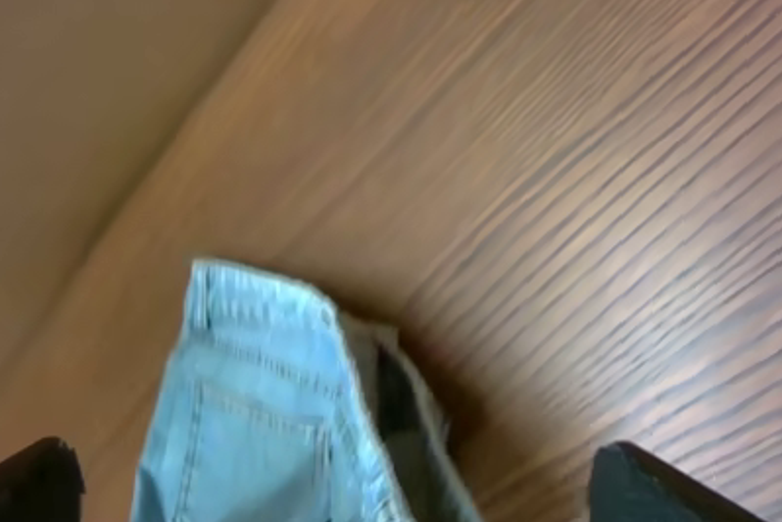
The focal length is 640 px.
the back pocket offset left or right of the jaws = left 2 inches
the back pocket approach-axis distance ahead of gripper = 10 inches
